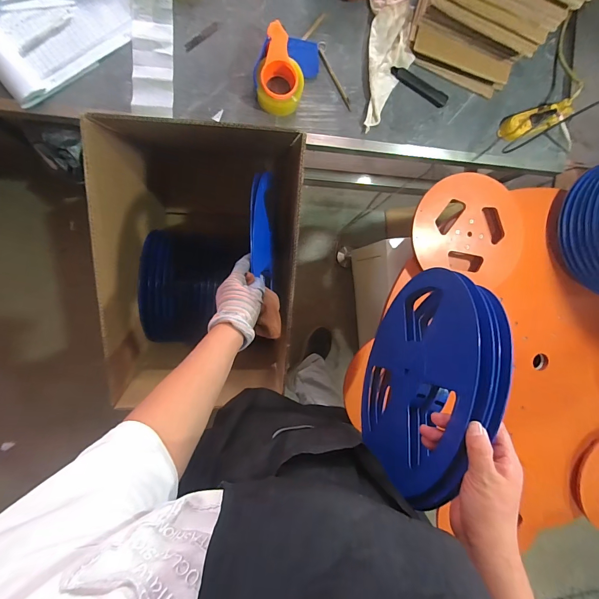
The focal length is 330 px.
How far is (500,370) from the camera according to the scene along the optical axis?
0.343 meters

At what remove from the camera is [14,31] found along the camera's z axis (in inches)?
26.06

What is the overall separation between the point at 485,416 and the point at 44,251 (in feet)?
4.394

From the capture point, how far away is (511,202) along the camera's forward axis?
0.753 metres

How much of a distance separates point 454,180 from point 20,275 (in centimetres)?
133.7

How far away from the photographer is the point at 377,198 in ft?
3.940

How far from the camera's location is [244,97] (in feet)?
2.476

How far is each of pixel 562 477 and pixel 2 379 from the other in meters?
1.686

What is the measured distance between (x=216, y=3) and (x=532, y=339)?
107.6cm

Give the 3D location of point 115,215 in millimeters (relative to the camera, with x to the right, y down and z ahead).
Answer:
(-364, -166, 654)

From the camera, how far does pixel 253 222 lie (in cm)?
54.3

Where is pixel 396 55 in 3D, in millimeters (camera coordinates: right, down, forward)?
(226, -566, 769)

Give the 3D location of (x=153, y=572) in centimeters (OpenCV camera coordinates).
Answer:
(-7.6, 14.2, 17.2)

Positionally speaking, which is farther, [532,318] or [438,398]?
[532,318]

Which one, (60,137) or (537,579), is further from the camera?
(537,579)

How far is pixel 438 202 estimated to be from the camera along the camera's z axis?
2.403 ft

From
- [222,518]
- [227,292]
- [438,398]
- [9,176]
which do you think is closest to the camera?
[222,518]

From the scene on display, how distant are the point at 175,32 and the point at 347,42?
1.260ft

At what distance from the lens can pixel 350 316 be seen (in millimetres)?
1217

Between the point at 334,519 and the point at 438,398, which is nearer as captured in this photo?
the point at 334,519

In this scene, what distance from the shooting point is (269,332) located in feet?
1.690

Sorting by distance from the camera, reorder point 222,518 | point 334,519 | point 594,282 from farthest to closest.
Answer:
point 594,282 > point 334,519 > point 222,518

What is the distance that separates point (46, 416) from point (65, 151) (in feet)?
3.006
